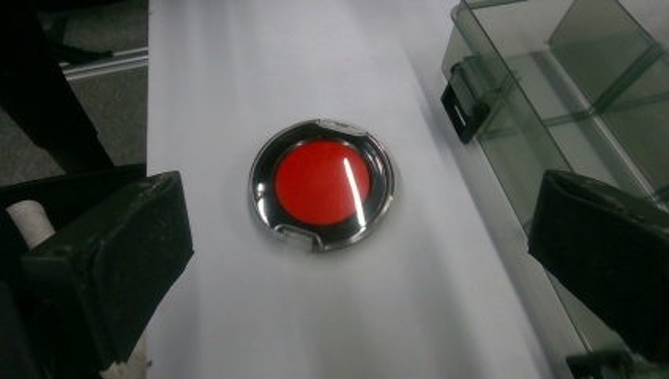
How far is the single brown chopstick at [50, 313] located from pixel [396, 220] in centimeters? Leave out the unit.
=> single brown chopstick not found
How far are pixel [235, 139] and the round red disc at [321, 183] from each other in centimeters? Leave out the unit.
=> 5.1
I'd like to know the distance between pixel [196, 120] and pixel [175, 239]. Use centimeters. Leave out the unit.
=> 10.7
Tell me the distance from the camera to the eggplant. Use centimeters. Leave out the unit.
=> not in frame
